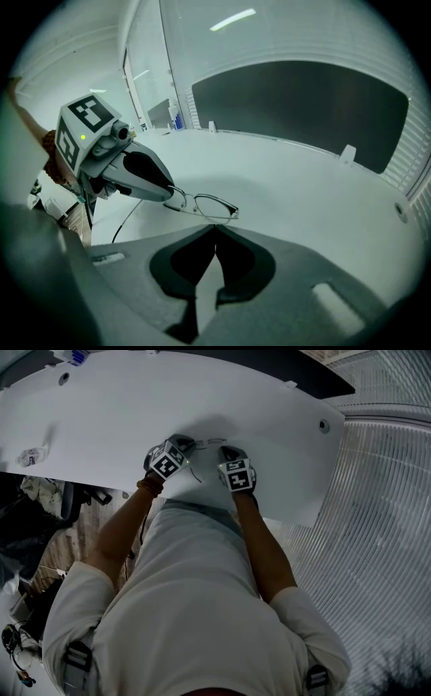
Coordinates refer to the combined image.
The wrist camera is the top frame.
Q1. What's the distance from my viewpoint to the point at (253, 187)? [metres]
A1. Close to 0.19 metres.

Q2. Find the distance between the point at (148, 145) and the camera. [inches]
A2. 23 inches from the camera.

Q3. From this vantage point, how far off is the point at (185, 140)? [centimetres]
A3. The depth is 49 centimetres.

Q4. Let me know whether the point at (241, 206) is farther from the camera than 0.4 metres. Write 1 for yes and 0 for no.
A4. 0

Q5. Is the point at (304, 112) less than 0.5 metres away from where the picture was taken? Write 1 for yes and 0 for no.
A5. 1

